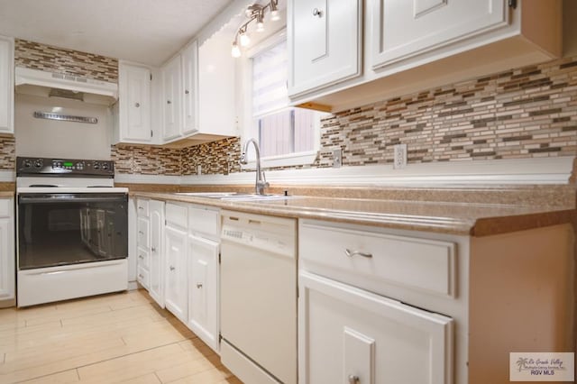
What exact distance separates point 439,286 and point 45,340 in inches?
93.5

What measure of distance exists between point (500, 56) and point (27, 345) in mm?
2793

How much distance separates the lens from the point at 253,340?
1.41 meters

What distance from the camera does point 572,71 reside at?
3.58 ft

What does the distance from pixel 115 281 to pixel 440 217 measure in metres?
2.94

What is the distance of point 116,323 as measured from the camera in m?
2.36

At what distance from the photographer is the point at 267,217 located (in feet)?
4.36

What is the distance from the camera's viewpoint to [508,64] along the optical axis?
1.20 meters

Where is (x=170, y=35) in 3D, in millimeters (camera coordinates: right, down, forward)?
(-977, -1299, 2822)

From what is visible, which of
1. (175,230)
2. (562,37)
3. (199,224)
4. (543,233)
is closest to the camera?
(543,233)

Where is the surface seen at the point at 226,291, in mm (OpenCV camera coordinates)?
(-293, 473, 1612)

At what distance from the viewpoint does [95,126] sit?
346 cm

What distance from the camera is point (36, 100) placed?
3.18m

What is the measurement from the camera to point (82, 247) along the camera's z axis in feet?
9.28

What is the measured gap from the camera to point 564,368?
1034 mm

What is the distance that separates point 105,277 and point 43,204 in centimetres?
76

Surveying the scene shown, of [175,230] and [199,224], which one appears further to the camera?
[175,230]

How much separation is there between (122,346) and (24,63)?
2.59 metres

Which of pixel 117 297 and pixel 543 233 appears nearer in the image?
pixel 543 233

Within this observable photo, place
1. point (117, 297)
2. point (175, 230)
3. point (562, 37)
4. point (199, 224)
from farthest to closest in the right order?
point (117, 297) > point (175, 230) > point (199, 224) > point (562, 37)

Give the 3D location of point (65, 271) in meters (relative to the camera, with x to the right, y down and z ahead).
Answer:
(-1.80, 0.65, 2.75)

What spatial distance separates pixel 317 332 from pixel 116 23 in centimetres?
273

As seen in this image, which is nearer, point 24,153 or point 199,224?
point 199,224
